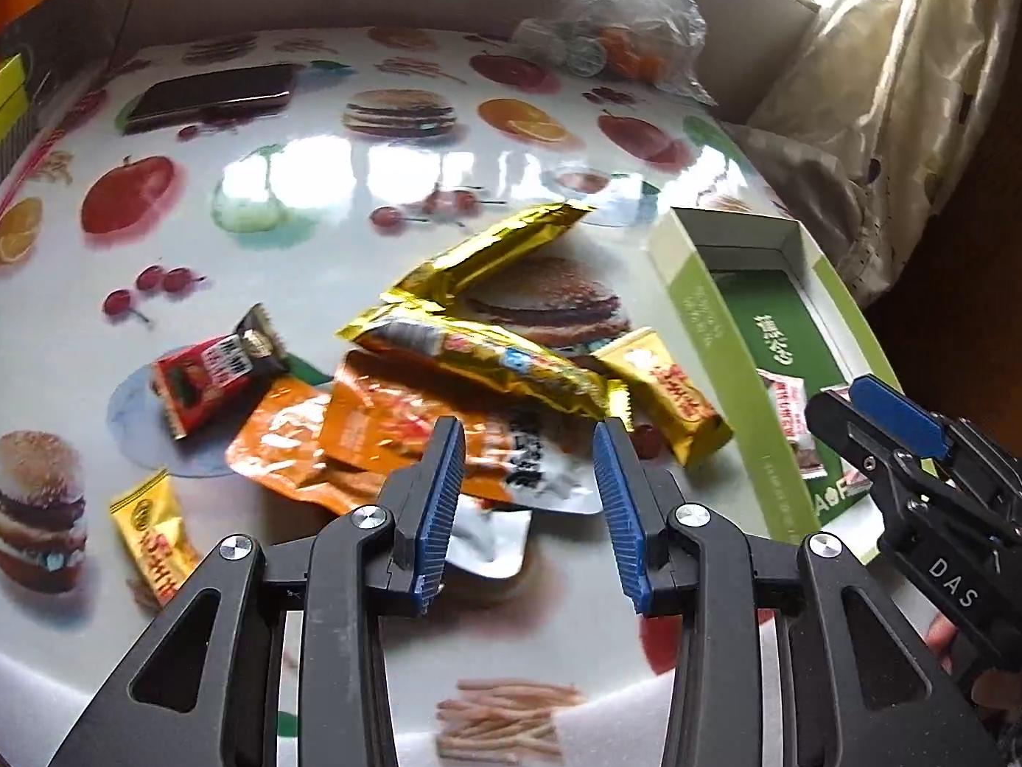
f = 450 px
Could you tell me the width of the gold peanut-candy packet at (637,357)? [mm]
28

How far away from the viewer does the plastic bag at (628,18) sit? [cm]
40.8

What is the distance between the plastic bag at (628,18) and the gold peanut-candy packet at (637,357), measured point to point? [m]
0.394

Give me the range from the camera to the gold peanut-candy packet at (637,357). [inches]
8.9

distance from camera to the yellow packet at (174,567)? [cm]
11.0

